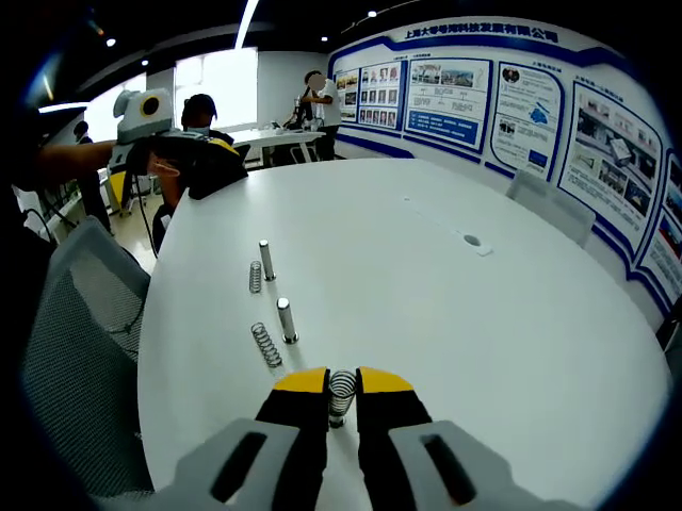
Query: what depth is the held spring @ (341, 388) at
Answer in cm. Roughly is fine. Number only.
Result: 10
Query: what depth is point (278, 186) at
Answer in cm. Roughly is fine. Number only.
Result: 60
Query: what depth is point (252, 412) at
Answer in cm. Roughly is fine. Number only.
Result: 16
